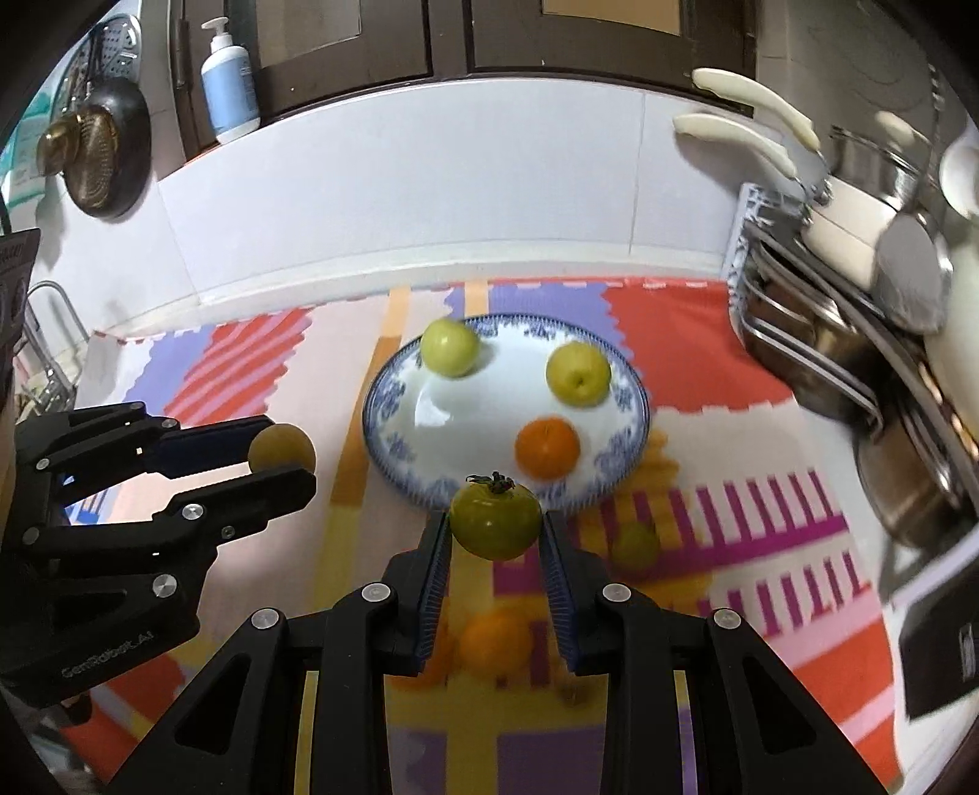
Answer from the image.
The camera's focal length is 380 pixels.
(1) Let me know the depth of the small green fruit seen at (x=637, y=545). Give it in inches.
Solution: 7.5 in.
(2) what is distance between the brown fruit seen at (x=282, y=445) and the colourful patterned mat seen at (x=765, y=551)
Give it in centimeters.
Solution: 28.3 cm.
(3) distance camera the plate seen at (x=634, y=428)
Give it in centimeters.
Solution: 26.0 cm.
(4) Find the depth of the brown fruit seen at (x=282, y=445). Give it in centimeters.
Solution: 12.3 cm.
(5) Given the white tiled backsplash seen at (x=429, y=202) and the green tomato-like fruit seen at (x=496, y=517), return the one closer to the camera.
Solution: The green tomato-like fruit.
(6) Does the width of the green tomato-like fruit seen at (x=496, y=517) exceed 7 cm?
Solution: No.
